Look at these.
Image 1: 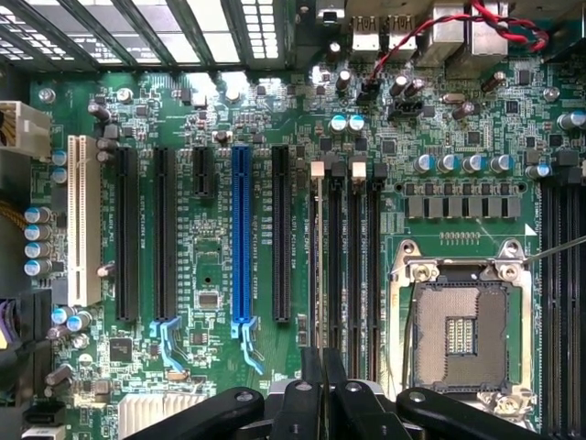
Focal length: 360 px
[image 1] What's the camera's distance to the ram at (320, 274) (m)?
0.187 meters
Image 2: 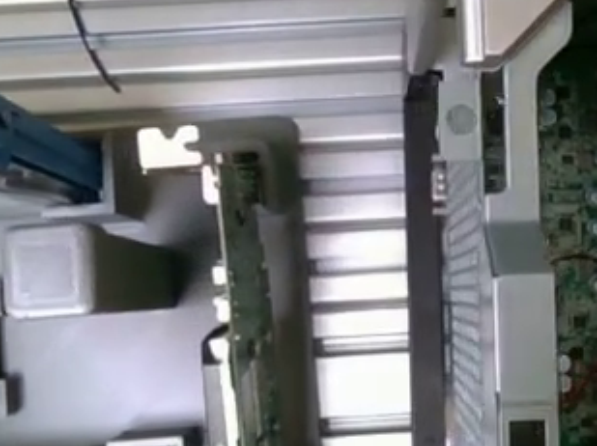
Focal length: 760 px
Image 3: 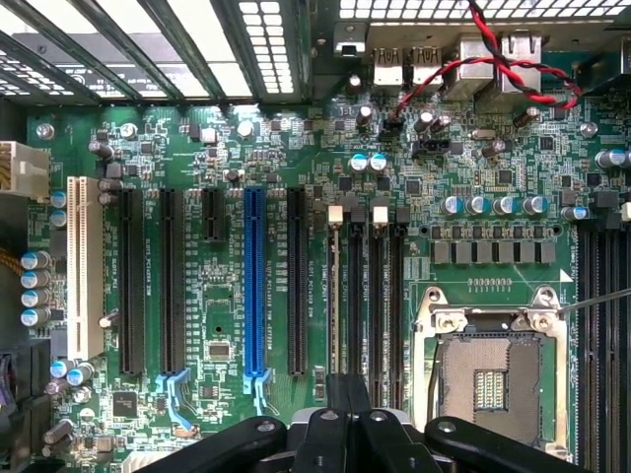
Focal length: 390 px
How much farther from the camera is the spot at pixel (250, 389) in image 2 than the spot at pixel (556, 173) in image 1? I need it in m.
0.119 meters
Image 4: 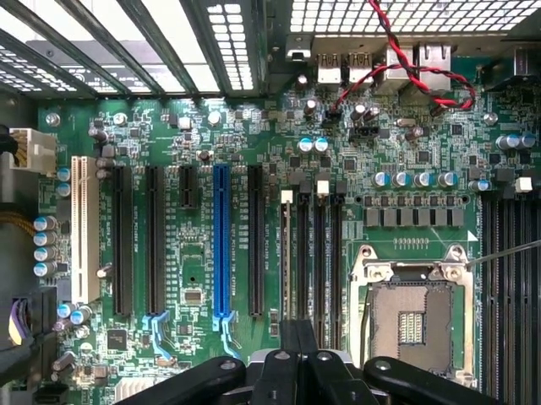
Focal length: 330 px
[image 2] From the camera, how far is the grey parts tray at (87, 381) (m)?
0.377 meters
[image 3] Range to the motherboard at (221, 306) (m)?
0.193 meters
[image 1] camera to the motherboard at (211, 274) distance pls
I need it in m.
0.193 meters
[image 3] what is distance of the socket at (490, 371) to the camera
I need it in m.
0.191 meters
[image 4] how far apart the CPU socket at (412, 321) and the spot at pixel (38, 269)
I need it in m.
0.228 meters
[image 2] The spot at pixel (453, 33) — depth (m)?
0.280 meters
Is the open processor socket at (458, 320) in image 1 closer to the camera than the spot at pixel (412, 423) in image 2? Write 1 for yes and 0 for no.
1
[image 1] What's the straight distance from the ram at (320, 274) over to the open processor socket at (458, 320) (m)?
0.078 meters
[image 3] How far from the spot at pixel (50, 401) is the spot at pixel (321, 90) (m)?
0.206 meters
